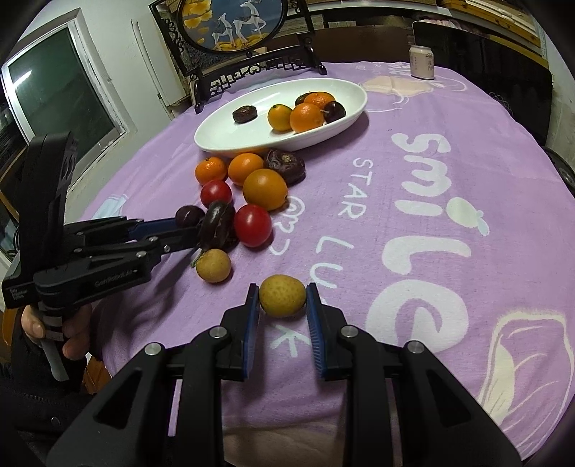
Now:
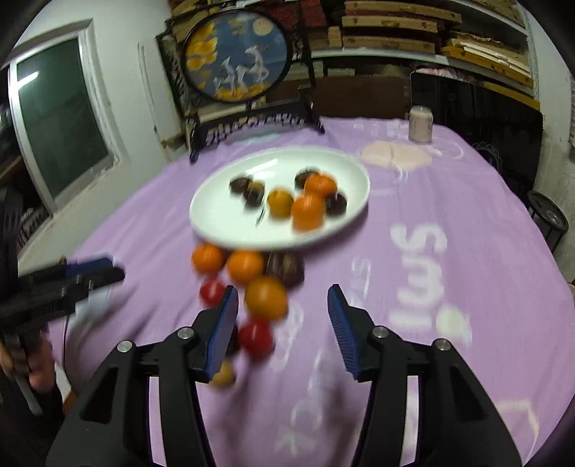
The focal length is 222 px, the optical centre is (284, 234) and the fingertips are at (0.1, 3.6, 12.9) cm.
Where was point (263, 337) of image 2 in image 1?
[260, 221]
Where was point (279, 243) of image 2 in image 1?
[278, 142]
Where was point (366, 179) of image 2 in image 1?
[363, 93]
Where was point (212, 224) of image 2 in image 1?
[215, 142]
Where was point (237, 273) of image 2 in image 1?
[237, 172]
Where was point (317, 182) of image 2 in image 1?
[315, 97]
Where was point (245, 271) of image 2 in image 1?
[244, 168]
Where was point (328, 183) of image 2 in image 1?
[325, 96]
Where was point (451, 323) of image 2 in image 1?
[464, 216]
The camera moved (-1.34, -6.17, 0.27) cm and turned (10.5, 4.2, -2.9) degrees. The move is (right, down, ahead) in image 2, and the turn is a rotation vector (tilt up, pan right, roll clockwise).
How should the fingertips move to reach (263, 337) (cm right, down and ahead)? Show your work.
Same point in image 1: (260, 221)
Lens distortion: too large to triangulate
Depth by eye ≈ 15.9 cm
Right of the camera ≈ -1.6 cm
Down from the camera ≈ 8.1 cm
Offset = (right, down, depth) − fingertips = (-1.6, 8.1, 15.9) − (0.1, 3.6, 12.9) = (-1.7, 4.5, 3.0) cm
Between the fingers? no
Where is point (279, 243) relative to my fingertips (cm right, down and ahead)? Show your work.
Same point in image 1: (278, 142)
Lens distortion: too large to triangulate
Depth by eye ≈ 21.1 cm
Right of the camera = (x − centre x) × depth / focal length = (279 − 284) × 21.1 / 222 = -0.5 cm
Down from the camera = (y − centre y) × depth / focal length = (243 − 234) × 21.1 / 222 = 0.9 cm
Offset = (right, down, depth) − fingertips = (-0.5, 0.9, 21.1) − (0.1, 3.6, 12.9) = (-0.6, -2.7, 8.2) cm
Between the fingers? no
